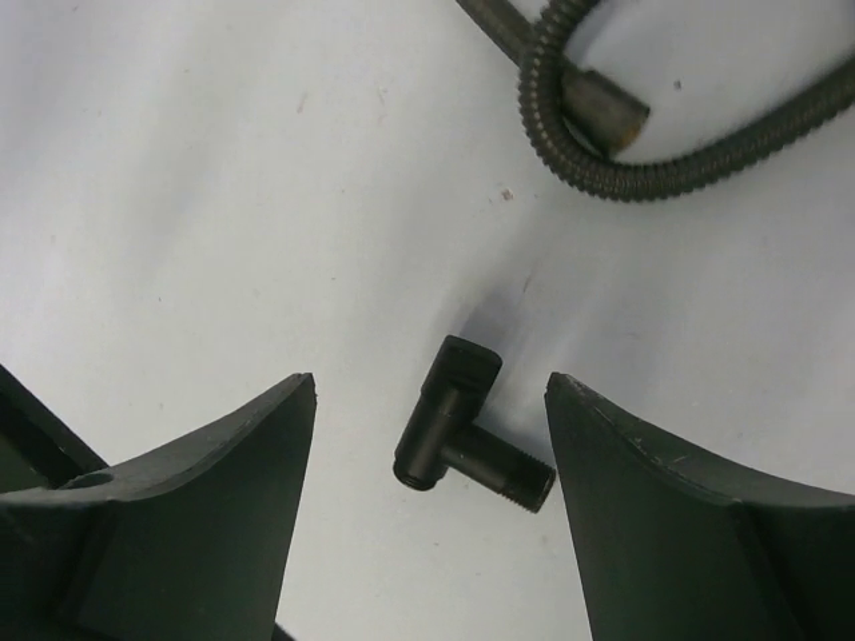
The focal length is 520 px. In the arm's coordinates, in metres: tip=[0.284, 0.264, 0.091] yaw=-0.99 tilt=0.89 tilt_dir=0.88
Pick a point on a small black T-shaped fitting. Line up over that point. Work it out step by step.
Small black T-shaped fitting: pixel (441, 440)
Spot straight below the gripper: (481, 360)
Offset right in the image ≈ -0.016 m
Offset up in the image ≈ -0.032 m
Image right, in the arm's axes = (cos(yaw), sin(yaw)) = (cos(-0.99), sin(-0.99)) = (0.549, -0.836)
Image up, in the arm's axes = (-sin(yaw), cos(yaw)) = (0.836, 0.549)
Move = offset right × image right + offset up × image up = -0.016 × (0.549, -0.836) + (-0.032) × (0.836, 0.549) = (-0.036, -0.004) m
Goal = tip + move = (0.284, 0.264) + (-0.036, -0.004) = (0.248, 0.260) m
Length of the move = √((-0.036)² + (-0.004)²) = 0.036 m
Lined up before the move (within 0.02 m)? 0.036 ≥ 0.02, so no
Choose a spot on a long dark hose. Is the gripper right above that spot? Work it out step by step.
Long dark hose: pixel (536, 47)
Spot straight below the gripper: (481, 360)
Offset right in the image ≈ 0.022 m
Offset up in the image ≈ 0.110 m
Image right, in the arm's axes = (cos(yaw), sin(yaw)) = (cos(-0.99), sin(-0.99)) = (0.549, -0.836)
Image up, in the arm's axes = (-sin(yaw), cos(yaw)) = (0.836, 0.549)
Move = offset right × image right + offset up × image up = 0.022 × (0.549, -0.836) + 0.110 × (0.836, 0.549) = (0.104, 0.042) m
Goal = tip + move = (0.284, 0.264) + (0.104, 0.042) = (0.388, 0.306) m
Length of the move = √(0.104² + 0.042²) = 0.112 m
Lined up (within 0.02 m)? 0.112 ≥ 0.02, so no
